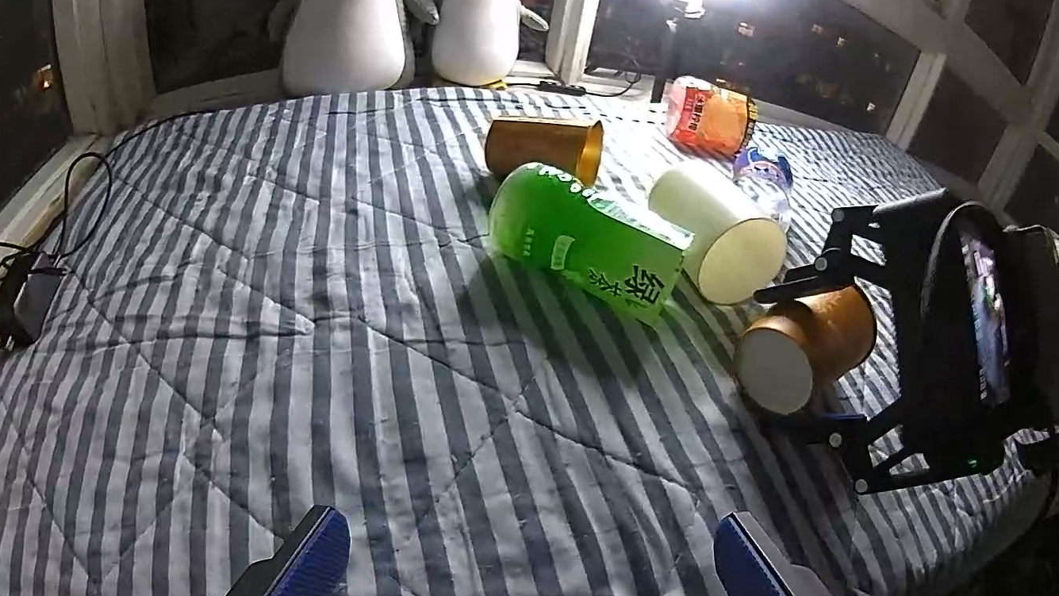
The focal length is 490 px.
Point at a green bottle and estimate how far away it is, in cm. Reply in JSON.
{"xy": [607, 244], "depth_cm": 27.6}
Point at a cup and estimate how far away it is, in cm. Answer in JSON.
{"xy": [514, 140], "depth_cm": 36.6}
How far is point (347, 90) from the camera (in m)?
0.508
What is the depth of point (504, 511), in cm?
21.1
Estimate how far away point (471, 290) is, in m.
0.300
